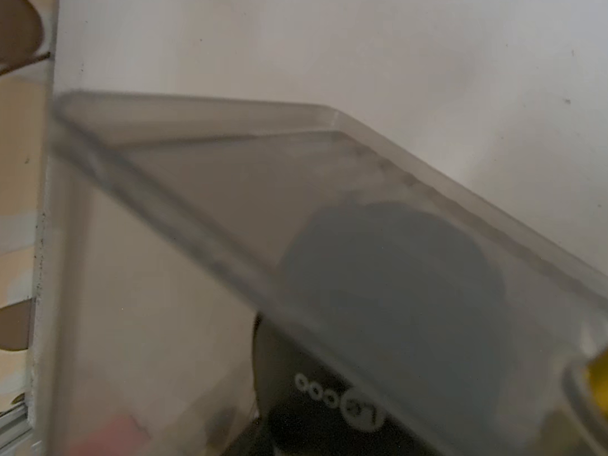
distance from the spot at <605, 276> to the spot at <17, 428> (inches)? Somewhere around 25.4 inches.
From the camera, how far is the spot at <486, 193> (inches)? About 6.1 inches.
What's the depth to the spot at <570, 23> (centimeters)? About 11.9 centimeters.
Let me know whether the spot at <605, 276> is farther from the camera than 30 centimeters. no
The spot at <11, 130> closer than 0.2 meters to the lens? no
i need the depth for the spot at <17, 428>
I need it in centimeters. Maybe 54.6 centimeters.
